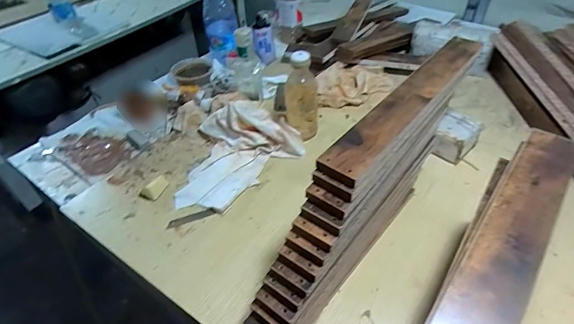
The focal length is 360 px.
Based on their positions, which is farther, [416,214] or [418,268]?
[416,214]

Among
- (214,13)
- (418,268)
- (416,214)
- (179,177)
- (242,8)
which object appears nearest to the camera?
(418,268)

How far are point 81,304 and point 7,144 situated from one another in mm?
727

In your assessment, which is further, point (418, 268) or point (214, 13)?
point (214, 13)

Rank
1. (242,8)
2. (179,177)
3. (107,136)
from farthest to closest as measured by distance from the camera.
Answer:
(242,8) > (107,136) > (179,177)

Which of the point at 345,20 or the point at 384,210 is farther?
the point at 345,20

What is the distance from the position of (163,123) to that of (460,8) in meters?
1.131

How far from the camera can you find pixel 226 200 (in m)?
0.717

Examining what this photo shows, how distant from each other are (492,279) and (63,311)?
1777 millimetres

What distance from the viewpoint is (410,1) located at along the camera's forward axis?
1.394 metres

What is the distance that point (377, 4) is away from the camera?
141.1 cm

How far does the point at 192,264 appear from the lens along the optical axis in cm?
62.0

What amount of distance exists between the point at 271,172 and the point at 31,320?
151.9 cm

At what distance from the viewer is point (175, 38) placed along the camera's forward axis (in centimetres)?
183.9

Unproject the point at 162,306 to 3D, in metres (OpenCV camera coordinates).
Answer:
(-0.495, 0.573, 1.435)

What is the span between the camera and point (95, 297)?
60.68 inches

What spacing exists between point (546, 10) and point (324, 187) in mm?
1205

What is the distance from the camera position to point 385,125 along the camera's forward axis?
0.506m

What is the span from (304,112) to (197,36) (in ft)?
4.551

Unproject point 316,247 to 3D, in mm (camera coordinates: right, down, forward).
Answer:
(37, 107, 455)

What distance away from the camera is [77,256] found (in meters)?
1.560

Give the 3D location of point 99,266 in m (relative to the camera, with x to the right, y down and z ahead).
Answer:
(-0.801, 0.447, 1.543)

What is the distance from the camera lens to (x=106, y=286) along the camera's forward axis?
1536 millimetres
